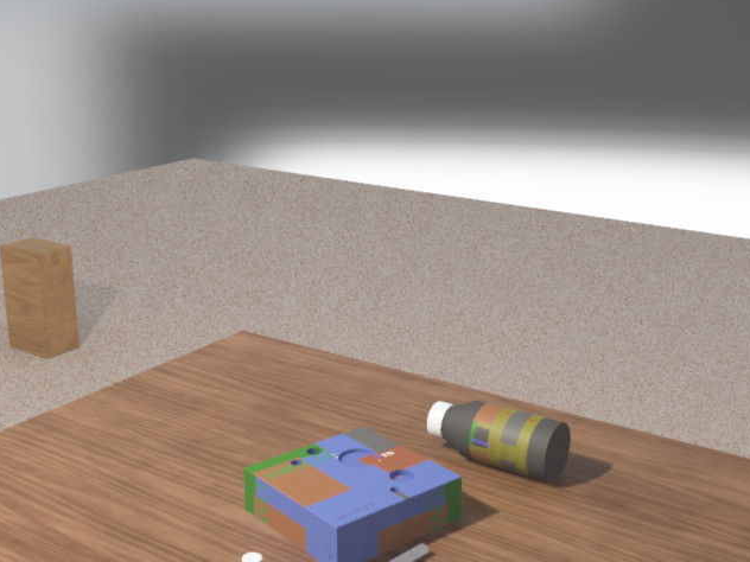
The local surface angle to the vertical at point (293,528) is 0°.
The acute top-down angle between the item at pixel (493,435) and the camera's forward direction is 56°.
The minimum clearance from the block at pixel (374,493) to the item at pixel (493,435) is 5.6 centimetres.
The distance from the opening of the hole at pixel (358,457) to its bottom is 0.3 centimetres.
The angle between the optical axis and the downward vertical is 73°.
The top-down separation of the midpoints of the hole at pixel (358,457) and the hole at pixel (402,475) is 4.3 centimetres.
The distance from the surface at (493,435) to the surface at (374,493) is 13.4 centimetres.
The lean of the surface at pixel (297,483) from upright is 90°.
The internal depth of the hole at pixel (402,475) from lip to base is 0.5 centimetres.
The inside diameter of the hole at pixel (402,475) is 1.9 centimetres.
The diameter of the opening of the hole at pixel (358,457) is 3.1 centimetres.
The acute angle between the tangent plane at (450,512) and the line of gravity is 0°.
